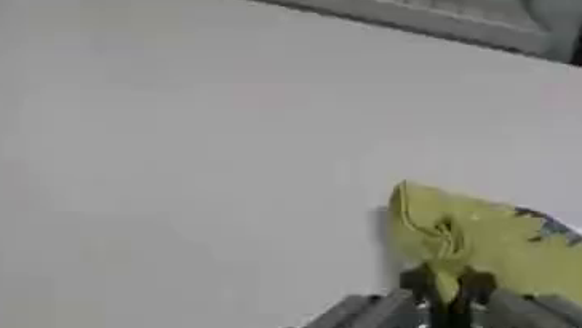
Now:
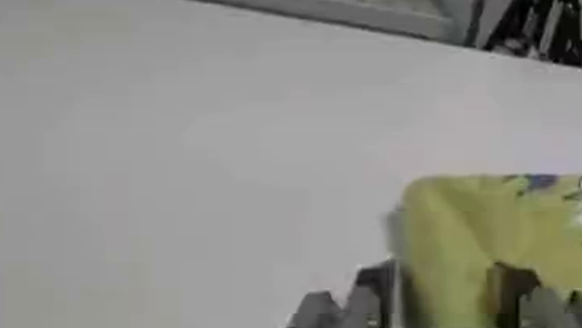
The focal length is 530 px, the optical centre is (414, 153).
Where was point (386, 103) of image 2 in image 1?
[539, 128]
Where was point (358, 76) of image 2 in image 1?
[503, 98]
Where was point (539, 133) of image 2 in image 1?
out of view
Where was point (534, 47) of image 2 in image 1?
out of view
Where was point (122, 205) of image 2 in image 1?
[341, 232]
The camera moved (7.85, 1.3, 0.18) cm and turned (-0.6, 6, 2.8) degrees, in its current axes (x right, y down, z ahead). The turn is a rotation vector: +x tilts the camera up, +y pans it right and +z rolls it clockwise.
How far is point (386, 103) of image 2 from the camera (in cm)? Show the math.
Same point in image 1: (539, 128)
Lens distortion: small
Corrected for the turn = (539, 128) rotated by (0.6, -6, -2.8) degrees = (480, 118)
Shift in x = 480 - 386 = 94 px
Pixels from centre = 480 - 414 = 66 px
Depth = (focal length * move right - pixels from centre * move ahead) / shift = (530 * 7.85 - 66 * 0.18) / 94 = (4160.5 - 11.88) / 94 = 4148.62 / 94 = 44.1 cm
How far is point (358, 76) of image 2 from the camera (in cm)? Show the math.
Same point in image 1: (503, 98)
Lens distortion: small
Corrected for the turn = (503, 98) rotated by (0.6, -6, -2.8) degrees = (444, 90)
Shift in x = 444 - 358 = 86 px
Pixels from centre = 444 - 414 = 30 px
Depth = (focal length * move right - pixels from centre * move ahead) / shift = (530 * 7.85 - 30 * 0.18) / 86 = (4160.5 - 5.4) / 86 = 4155.1 / 86 = 48.3 cm
